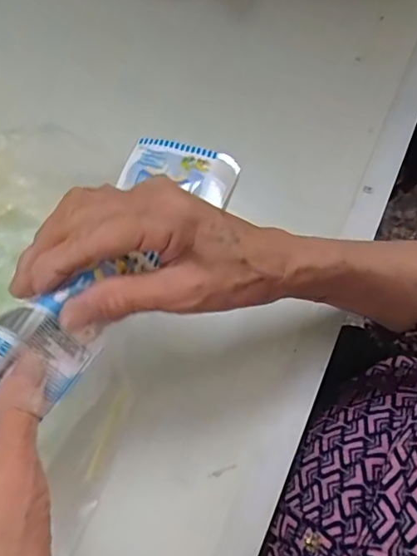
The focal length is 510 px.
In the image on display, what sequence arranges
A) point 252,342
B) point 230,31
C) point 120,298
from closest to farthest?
point 120,298
point 252,342
point 230,31

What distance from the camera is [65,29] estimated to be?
1.800ft

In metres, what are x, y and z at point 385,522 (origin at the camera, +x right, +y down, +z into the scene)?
(0.100, 0.138, 0.295)

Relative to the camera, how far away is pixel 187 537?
1.061 feet

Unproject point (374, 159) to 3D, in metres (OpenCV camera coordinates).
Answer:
(0.153, -0.109, 0.468)

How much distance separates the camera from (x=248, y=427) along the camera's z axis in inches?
13.60

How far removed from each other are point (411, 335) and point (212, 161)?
187 mm

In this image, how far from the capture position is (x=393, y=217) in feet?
3.770

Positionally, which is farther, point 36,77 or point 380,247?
point 36,77

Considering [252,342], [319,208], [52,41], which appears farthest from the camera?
[319,208]

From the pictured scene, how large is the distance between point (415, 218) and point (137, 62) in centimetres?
79.4

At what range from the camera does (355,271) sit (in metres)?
0.284

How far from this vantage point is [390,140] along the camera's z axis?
449 millimetres

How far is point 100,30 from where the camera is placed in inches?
21.44

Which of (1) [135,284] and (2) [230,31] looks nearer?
(1) [135,284]

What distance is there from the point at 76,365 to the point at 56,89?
1.530 ft

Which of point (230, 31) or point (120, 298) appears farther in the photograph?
point (230, 31)

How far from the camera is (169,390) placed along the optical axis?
34.6 cm

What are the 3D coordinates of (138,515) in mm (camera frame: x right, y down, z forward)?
(-44, 148, 323)

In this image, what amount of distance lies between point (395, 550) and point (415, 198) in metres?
0.994

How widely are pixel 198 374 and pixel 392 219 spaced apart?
922mm

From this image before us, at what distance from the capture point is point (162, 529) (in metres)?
0.323

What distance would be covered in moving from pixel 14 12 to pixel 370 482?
1.836 feet
